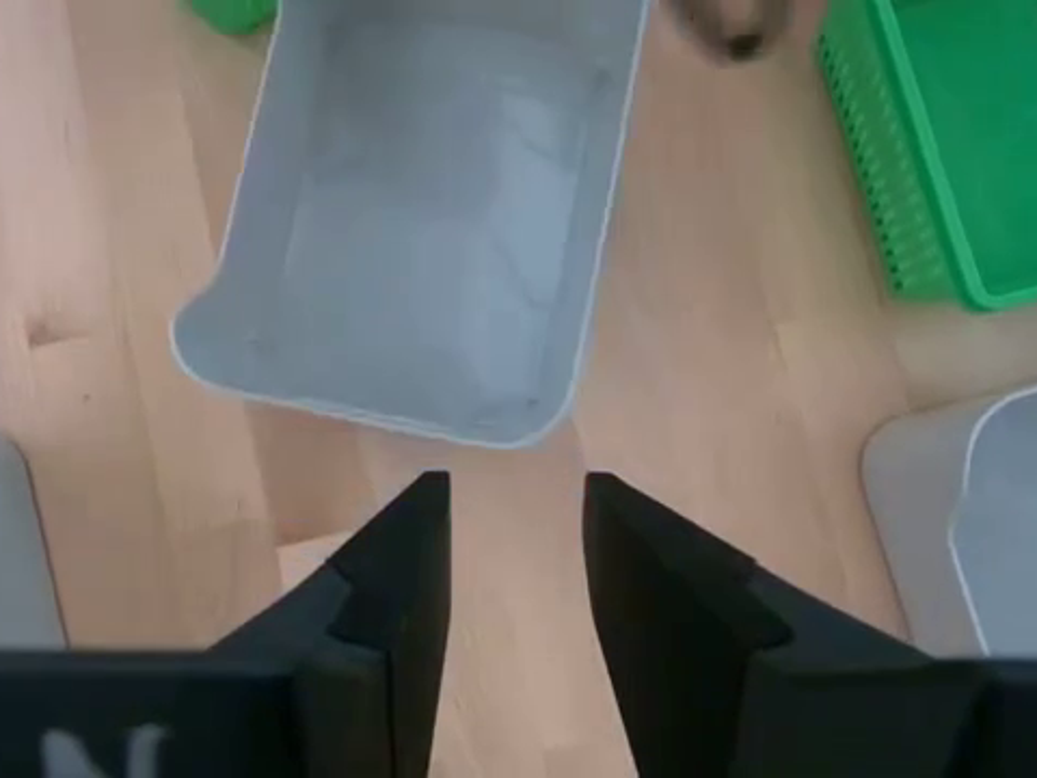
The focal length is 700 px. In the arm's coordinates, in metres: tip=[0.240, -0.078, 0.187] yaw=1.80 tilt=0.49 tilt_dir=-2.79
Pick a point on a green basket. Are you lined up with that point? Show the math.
Green basket: pixel (986, 87)
Spot straight below the gripper: (502, 489)
Error right in the picture ≈ 0.213 m
Error up in the picture ≈ 0.174 m
Picture right, in the arm's axes = (cos(yaw), sin(yaw)) = (cos(1.80), sin(1.80)) = (-0.227, 0.974)
Picture up, in the arm's axes = (-sin(yaw), cos(yaw)) = (-0.974, -0.227)
Move = error right * picture right + error up * picture up = 0.213 * (-0.227, 0.974) + 0.174 * (-0.974, -0.227) = (-0.218, 0.168) m
Target = tip + move = (0.240, -0.078) + (-0.218, 0.168) = (0.022, 0.090) m
Length of the move = sqrt((-0.218)^2 + 0.168^2) = 0.275 m
Lined up (within 0.02 m)? 0.275 >= 0.02, so no
